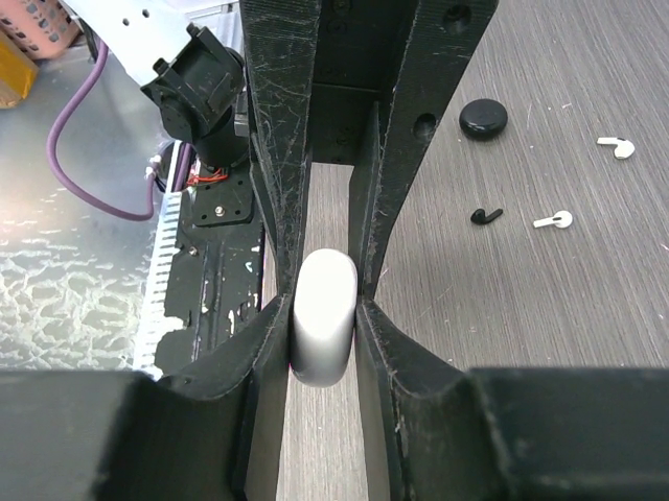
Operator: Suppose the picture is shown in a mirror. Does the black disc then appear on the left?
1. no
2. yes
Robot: 2.
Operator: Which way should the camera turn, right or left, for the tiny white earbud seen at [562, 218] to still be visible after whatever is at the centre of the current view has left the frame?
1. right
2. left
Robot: 1.
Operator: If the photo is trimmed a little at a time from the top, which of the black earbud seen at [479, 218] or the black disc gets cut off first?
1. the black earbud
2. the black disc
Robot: 2.
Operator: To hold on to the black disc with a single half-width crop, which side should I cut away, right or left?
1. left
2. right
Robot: 1.
